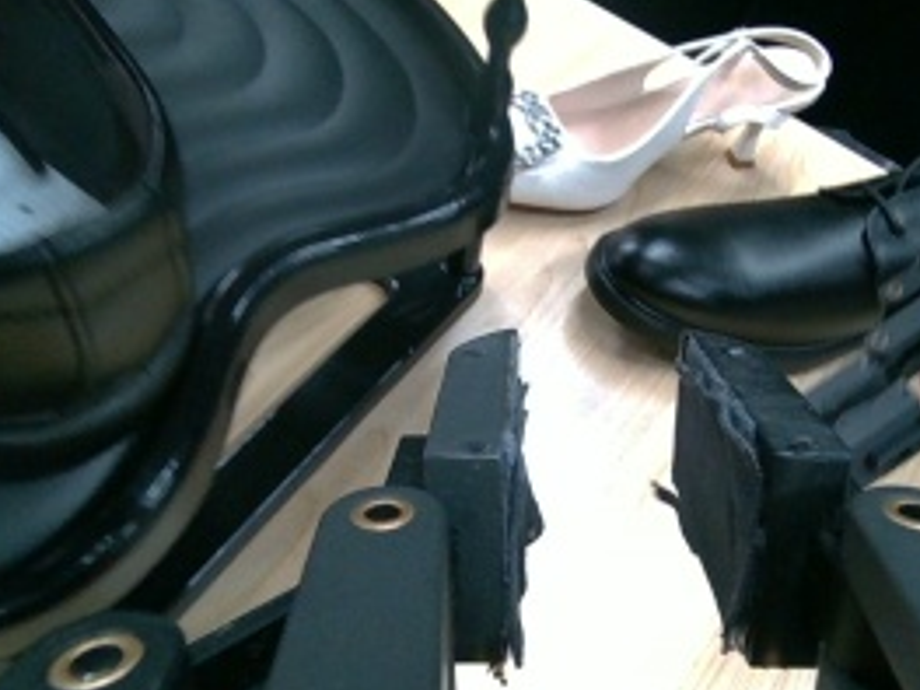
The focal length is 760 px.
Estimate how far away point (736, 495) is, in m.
0.09
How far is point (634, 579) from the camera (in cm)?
31.9
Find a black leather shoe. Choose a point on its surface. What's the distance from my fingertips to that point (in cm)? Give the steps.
Where the fingertips would meet: pixel (594, 428), depth ≈ 11.2 cm
Black leather shoe: pixel (757, 271), depth ≈ 36.8 cm
Forward = object depth - fingertip depth = 36.8 - 11.2 = 25.6 cm
Right of the fingertips ≈ 10.4 cm
Down from the fingertips ≈ -6.1 cm
Distance = √(forward² + right² + down²) = √(25.6² + 10.4² + (-6.1)²) = 28.3 cm
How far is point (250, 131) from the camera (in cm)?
25.4
